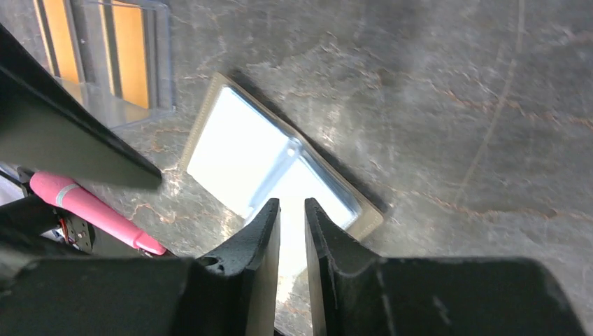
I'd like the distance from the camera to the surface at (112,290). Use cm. 3.2 cm
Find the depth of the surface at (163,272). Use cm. 3.3 cm
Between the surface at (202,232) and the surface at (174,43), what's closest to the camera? The surface at (174,43)
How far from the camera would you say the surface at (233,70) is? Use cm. 22.6 cm
